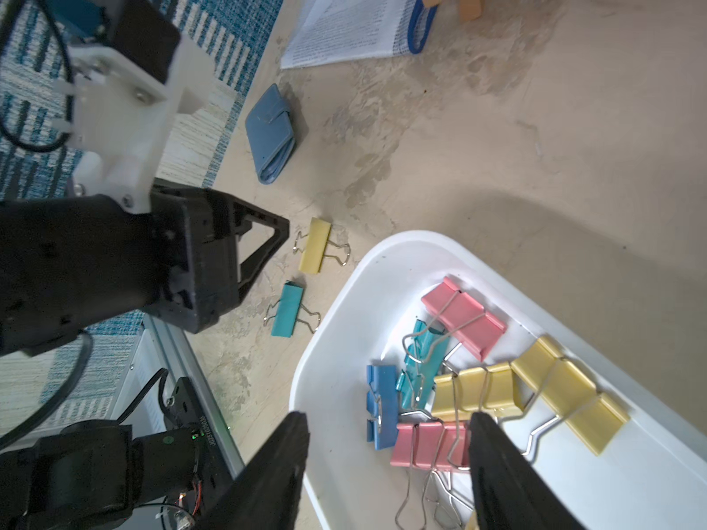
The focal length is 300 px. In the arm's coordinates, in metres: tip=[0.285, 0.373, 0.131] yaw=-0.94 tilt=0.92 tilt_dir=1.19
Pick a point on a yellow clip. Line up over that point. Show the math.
Yellow clip: pixel (597, 422)
Going straight down, the gripper lands at: (486, 396)
Gap right in the image ≈ 0.053 m
Gap up in the image ≈ -0.007 m
Image right, in the arm's axes = (cos(yaw), sin(yaw)) = (cos(-0.94), sin(-0.94)) = (0.590, -0.808)
Image up, in the arm's axes = (-sin(yaw), cos(yaw)) = (0.808, 0.590)
Move = gap right · image right + gap up · image up = 0.053 · (0.590, -0.808) + (-0.007) · (0.808, 0.590) = (0.026, -0.047) m
Goal = tip + move = (0.285, 0.373) + (0.026, -0.047) = (0.311, 0.326) m
Distance to move = √(0.026² + (-0.047)²) = 0.054 m
Lined up already (within 0.02 m)? 0.054 ≥ 0.02, so no
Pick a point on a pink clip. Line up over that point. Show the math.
Pink clip: pixel (479, 335)
Going straight down, the gripper lands at: (486, 396)
Gap right in the image ≈ -0.001 m
Gap up in the image ≈ 0.033 m
Image right, in the arm's axes = (cos(yaw), sin(yaw)) = (cos(-0.94), sin(-0.94)) = (0.590, -0.808)
Image up, in the arm's axes = (-sin(yaw), cos(yaw)) = (0.808, 0.590)
Move = gap right · image right + gap up · image up = -0.001 · (0.590, -0.808) + 0.033 · (0.808, 0.590) = (0.026, 0.020) m
Goal = tip + move = (0.285, 0.373) + (0.026, 0.020) = (0.311, 0.393) m
Distance to move = √(0.026² + 0.020²) = 0.033 m
Lined up already (within 0.02 m)? 0.033 ≥ 0.02, so no
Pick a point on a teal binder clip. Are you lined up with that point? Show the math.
Teal binder clip: pixel (414, 385)
Going straight down, the gripper lands at: (486, 396)
Gap right in the image ≈ -0.046 m
Gap up in the image ≈ 0.004 m
Image right, in the arm's axes = (cos(yaw), sin(yaw)) = (cos(-0.94), sin(-0.94)) = (0.590, -0.808)
Image up, in the arm's axes = (-sin(yaw), cos(yaw)) = (0.808, 0.590)
Move = gap right · image right + gap up · image up = -0.046 · (0.590, -0.808) + 0.004 · (0.808, 0.590) = (-0.024, 0.040) m
Goal = tip + move = (0.285, 0.373) + (-0.024, 0.040) = (0.261, 0.413) m
Distance to move = √((-0.024)² + 0.040²) = 0.047 m
Lined up (within 0.02 m)? 0.047 ≥ 0.02, so no
